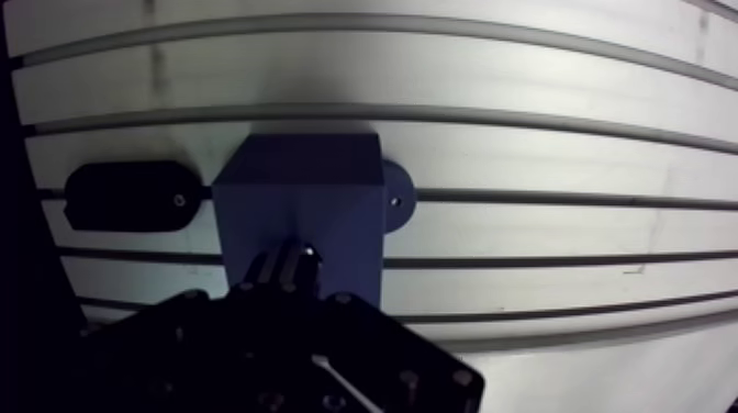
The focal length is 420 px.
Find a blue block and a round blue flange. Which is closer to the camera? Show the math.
Blue block: at (298, 187), depth ≈ 17.5 cm
Round blue flange: at (398, 181), depth ≈ 23.7 cm
Comparison: 17.5 < 23.7
Answer: blue block
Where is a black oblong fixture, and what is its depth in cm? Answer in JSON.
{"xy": [129, 197], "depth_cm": 23.5}
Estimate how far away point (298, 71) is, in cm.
21.5
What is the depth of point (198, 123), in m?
0.228
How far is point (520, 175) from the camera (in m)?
0.244
